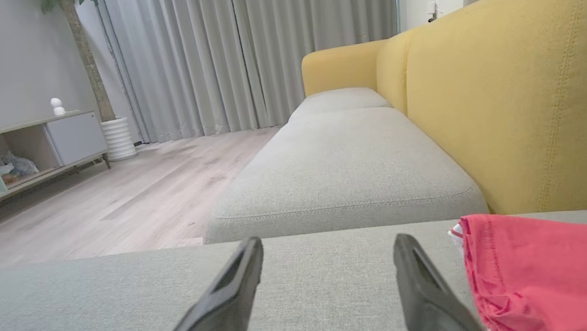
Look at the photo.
Could you estimate how far point column 234, row 166 is from the camera?
[A] 4.02m
[B] 2.38m
[C] 1.41m
[D] 6.78m
-> B
Could you estimate how far point column 523, row 12 is from the camera?
[A] 0.54m
[B] 0.77m
-> A
Could you estimate how far point column 534, row 21 is from the camera?
[A] 0.31m
[B] 0.50m
-> B
Could you estimate how far point column 192, row 66 is from the camera?
[A] 13.23m
[B] 8.72m
[C] 3.78m
[D] 5.74m
-> C
